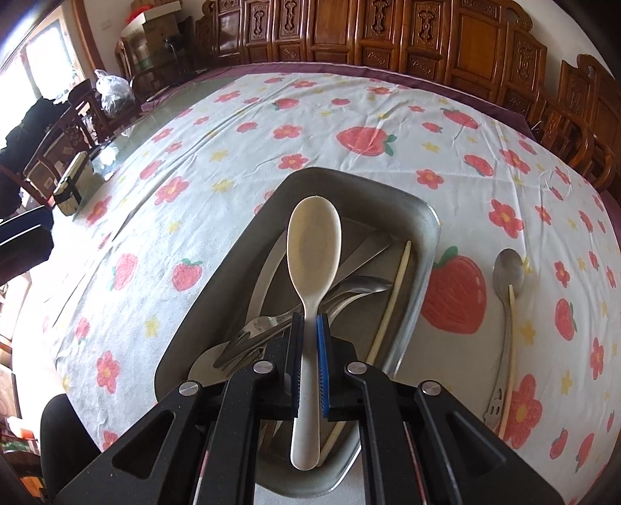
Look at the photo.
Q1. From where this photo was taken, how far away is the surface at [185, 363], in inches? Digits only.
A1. 5.3

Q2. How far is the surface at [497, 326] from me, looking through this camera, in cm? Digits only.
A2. 15.6

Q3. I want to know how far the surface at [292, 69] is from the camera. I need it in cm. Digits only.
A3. 84.8

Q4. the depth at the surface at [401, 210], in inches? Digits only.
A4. 6.9

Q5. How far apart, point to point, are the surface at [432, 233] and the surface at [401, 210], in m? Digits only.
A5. 0.034

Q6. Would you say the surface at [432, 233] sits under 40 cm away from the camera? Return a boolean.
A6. true

